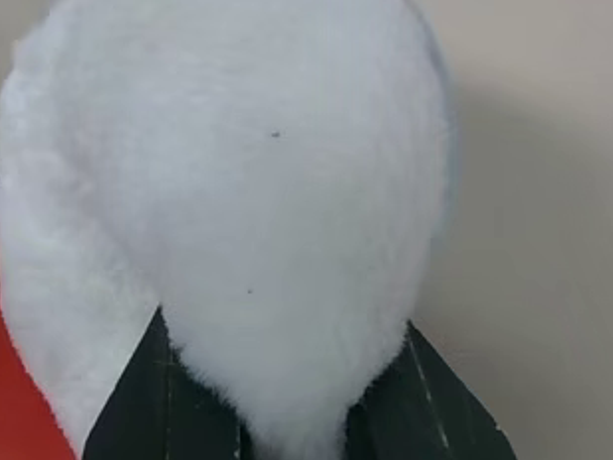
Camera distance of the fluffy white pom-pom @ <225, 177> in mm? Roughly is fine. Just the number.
64

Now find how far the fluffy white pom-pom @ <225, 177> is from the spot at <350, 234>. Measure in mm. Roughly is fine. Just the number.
11

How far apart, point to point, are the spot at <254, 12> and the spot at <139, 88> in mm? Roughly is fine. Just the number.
13

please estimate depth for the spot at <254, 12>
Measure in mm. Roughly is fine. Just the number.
71

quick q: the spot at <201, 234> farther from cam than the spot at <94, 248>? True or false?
False.

